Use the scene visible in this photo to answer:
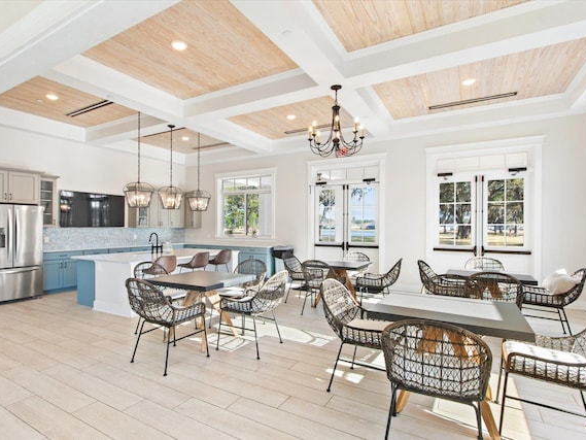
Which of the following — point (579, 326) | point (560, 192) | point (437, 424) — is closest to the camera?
point (437, 424)

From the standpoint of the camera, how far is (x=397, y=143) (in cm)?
676

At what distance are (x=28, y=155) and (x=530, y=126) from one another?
29.1 ft

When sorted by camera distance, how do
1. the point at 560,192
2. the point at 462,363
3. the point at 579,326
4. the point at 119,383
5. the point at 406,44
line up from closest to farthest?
the point at 462,363 < the point at 119,383 < the point at 406,44 < the point at 579,326 < the point at 560,192

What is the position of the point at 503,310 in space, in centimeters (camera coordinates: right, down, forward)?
(162, 70, 273)

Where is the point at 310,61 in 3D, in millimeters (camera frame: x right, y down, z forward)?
(178, -1654, 3591)

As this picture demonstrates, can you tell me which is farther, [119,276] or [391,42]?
[119,276]

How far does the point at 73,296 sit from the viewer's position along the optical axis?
626 centimetres

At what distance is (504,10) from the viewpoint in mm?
3201

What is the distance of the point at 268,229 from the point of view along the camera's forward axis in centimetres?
848

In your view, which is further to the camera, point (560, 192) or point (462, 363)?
point (560, 192)

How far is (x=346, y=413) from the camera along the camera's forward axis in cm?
248

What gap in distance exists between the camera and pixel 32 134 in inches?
248

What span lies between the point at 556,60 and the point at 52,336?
6.85 metres

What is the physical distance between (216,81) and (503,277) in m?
4.25

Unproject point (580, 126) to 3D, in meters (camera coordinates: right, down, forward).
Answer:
(4.39, -1.44, 5.46)

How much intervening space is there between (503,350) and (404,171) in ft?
15.1

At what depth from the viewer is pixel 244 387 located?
9.28ft

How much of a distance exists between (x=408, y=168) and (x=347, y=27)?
377 centimetres

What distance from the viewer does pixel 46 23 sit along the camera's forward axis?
9.04 feet

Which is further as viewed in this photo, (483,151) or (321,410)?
(483,151)

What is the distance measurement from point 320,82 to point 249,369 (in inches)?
128

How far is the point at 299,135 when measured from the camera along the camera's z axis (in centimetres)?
753
